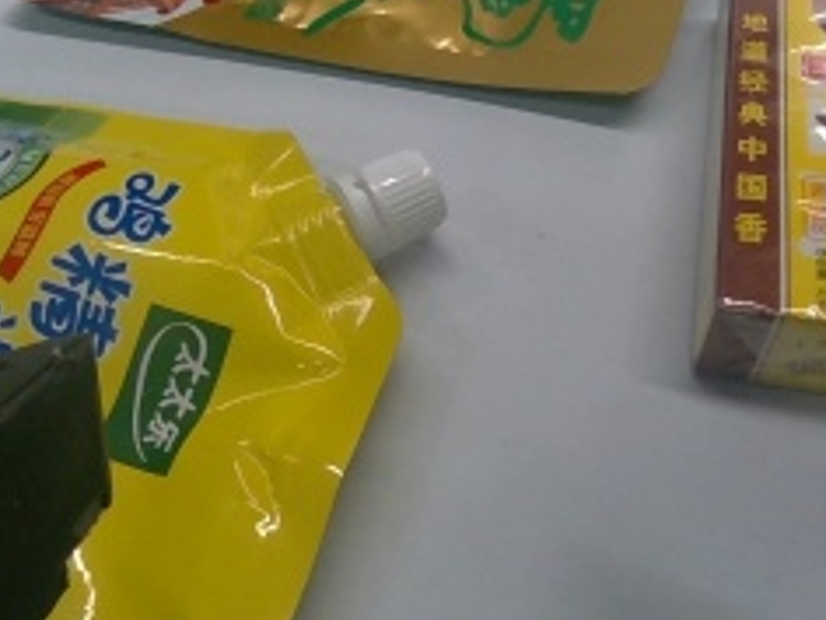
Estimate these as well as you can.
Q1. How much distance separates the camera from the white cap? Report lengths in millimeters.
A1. 166 mm.

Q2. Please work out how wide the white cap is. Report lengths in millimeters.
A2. 21 mm.

